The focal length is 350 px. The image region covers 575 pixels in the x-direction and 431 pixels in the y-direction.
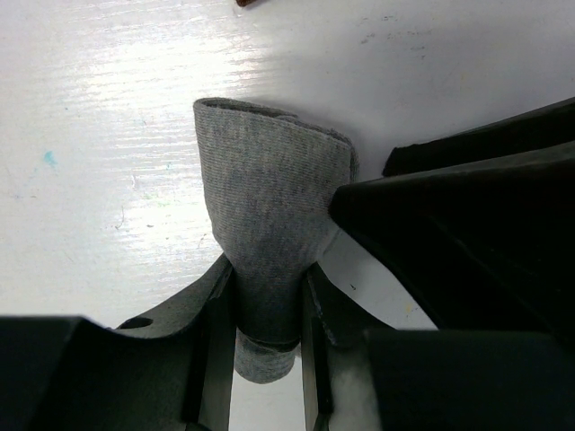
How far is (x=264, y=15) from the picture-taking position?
0.135 metres

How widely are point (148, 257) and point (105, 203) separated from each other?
1.29 inches

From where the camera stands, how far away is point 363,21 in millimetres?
134

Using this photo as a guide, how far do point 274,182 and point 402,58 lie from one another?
0.251 ft

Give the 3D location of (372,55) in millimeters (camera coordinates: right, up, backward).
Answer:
(34, 64, -138)

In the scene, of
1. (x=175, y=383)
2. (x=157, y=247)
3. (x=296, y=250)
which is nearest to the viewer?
(x=175, y=383)

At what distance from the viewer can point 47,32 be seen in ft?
0.457

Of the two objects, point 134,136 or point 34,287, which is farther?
point 34,287

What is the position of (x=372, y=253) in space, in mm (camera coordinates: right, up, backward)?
(29, -12, -117)

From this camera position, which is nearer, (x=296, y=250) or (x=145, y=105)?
(x=296, y=250)

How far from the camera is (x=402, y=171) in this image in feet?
0.487

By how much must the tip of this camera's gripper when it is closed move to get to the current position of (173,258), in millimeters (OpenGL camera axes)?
(-50, -2, -25)

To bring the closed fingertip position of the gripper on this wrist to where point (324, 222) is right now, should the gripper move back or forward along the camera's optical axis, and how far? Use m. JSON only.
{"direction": "back", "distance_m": 0.024}

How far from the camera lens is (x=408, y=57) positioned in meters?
0.138

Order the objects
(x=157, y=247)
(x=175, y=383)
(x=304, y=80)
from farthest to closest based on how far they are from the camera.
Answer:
(x=157, y=247) → (x=304, y=80) → (x=175, y=383)

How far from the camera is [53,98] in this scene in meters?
0.148

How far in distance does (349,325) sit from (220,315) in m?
0.035

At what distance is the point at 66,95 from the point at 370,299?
0.169 m

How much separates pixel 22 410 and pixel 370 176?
145 mm

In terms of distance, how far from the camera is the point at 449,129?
14.8 cm

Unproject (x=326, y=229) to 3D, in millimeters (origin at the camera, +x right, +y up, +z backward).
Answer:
(15, -4, -128)

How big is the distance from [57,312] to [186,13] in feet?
0.542

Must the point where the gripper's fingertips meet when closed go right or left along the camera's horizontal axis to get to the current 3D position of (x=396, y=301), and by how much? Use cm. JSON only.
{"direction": "right", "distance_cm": 6.2}

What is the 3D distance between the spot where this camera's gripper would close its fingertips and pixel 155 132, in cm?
7.5

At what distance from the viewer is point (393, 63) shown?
13.9 cm

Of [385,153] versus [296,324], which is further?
[385,153]

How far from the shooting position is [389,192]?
0.332 ft
